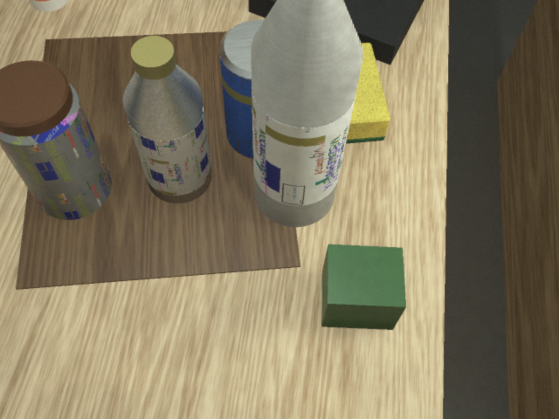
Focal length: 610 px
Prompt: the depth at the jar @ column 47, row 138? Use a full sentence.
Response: Seen from the camera, the jar @ column 47, row 138 lies at a depth of 452 millimeters.

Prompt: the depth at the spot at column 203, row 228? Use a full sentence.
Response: Seen from the camera, the spot at column 203, row 228 lies at a depth of 556 millimeters.

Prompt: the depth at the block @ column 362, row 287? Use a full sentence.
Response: Seen from the camera, the block @ column 362, row 287 lies at a depth of 474 millimeters.

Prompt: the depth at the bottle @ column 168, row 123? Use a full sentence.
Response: Seen from the camera, the bottle @ column 168, row 123 lies at a depth of 466 millimeters.

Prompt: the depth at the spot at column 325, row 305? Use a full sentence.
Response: Seen from the camera, the spot at column 325, row 305 lies at a depth of 488 millimeters.

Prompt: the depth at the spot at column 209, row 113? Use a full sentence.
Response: Seen from the camera, the spot at column 209, row 113 lies at a depth of 619 millimeters.

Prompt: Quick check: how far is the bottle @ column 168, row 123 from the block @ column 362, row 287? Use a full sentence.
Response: The bottle @ column 168, row 123 and the block @ column 362, row 287 sit about 195 millimeters from each other.

